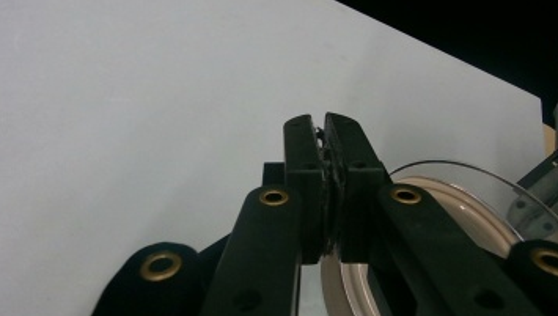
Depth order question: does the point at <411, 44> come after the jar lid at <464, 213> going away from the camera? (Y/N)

Y

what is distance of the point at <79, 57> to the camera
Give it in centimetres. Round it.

25 cm

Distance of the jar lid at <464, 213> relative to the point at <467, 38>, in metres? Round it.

0.43 m

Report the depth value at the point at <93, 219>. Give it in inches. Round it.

7 in

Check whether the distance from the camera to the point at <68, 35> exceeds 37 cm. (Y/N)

N

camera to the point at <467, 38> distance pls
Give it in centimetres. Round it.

46 cm

